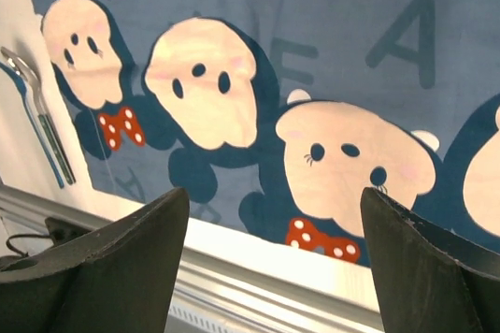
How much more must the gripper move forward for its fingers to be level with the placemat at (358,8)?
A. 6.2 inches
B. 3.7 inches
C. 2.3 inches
A
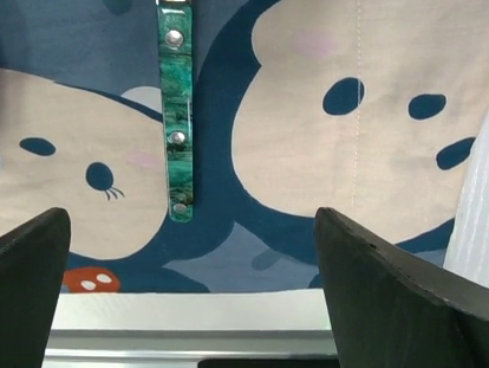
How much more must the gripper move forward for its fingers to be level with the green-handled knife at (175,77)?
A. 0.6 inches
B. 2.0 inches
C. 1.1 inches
B
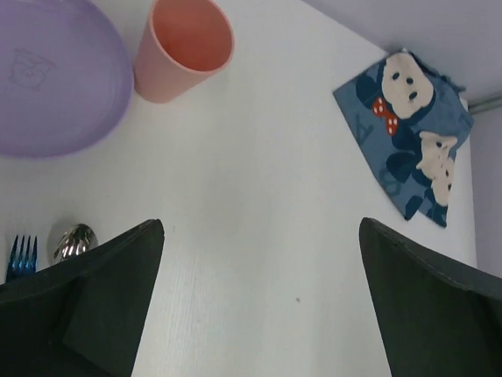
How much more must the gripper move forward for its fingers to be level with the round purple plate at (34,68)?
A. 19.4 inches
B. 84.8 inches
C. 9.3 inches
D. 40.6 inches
C
